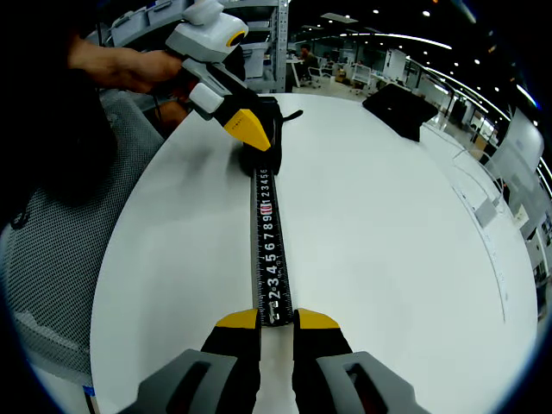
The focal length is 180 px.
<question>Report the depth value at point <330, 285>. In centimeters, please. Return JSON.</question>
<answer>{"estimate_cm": 14.1}</answer>
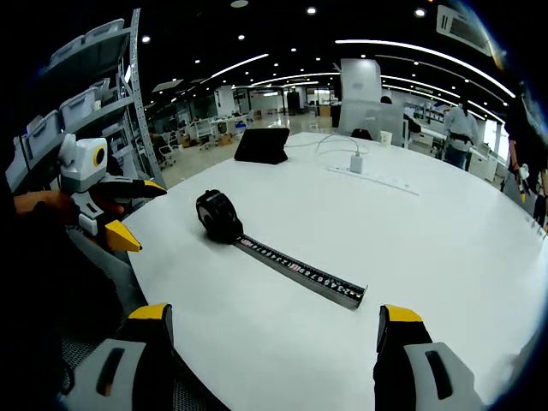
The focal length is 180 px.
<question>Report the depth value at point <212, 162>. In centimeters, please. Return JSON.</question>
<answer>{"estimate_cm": 299.5}</answer>
